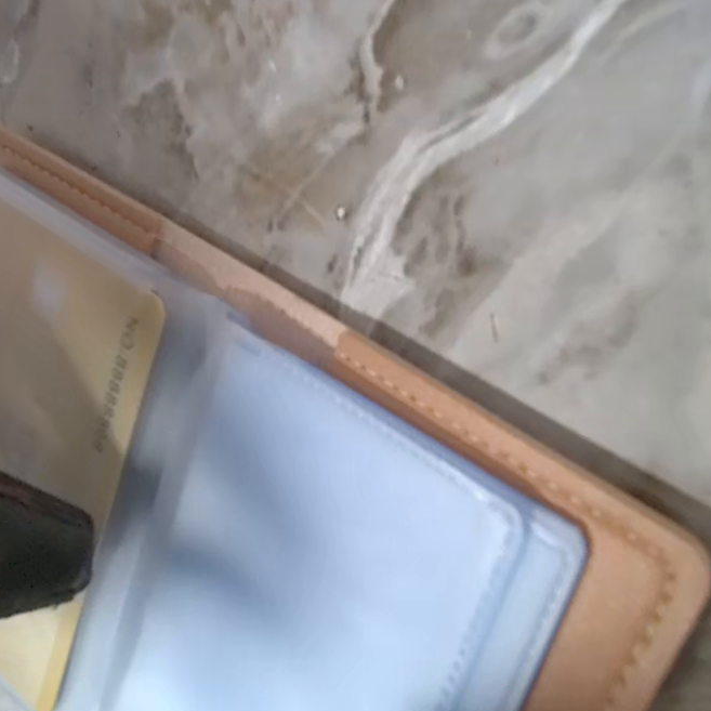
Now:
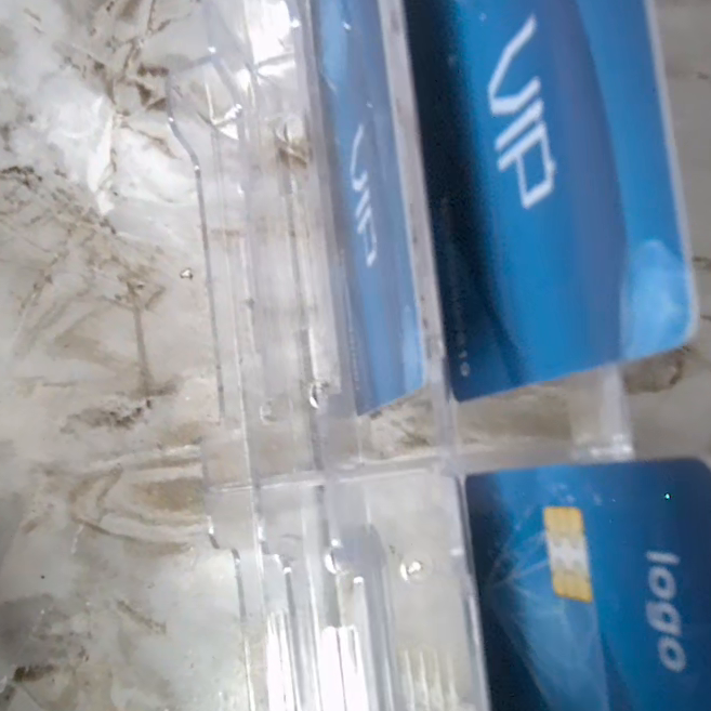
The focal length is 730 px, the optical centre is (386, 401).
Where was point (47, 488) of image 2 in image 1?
out of view
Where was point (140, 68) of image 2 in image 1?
out of view
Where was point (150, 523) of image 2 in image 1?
out of view
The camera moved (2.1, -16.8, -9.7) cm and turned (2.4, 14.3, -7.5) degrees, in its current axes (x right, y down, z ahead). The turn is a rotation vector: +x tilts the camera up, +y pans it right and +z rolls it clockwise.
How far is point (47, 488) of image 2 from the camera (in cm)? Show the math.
Match in image 1: out of view, so can't triangulate
Depth ~ 22.7 cm
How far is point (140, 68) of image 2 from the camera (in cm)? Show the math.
Match in image 1: out of view, so can't triangulate
Depth ~ 22.2 cm
